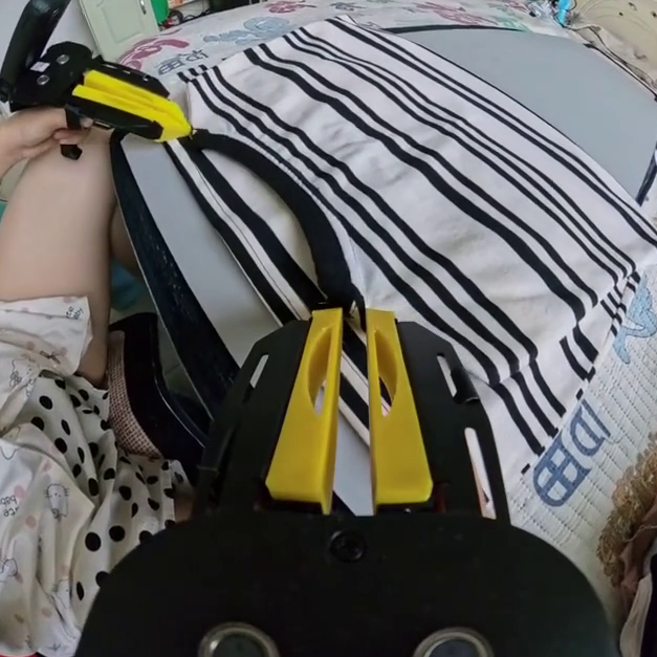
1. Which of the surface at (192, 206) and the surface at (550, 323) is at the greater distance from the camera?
the surface at (192, 206)
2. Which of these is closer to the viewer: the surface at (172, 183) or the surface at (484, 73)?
the surface at (172, 183)
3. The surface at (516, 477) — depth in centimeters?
18.5cm
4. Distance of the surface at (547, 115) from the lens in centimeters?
28.8cm
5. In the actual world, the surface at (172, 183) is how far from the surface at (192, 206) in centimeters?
5.0cm
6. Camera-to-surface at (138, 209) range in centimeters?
26.0cm
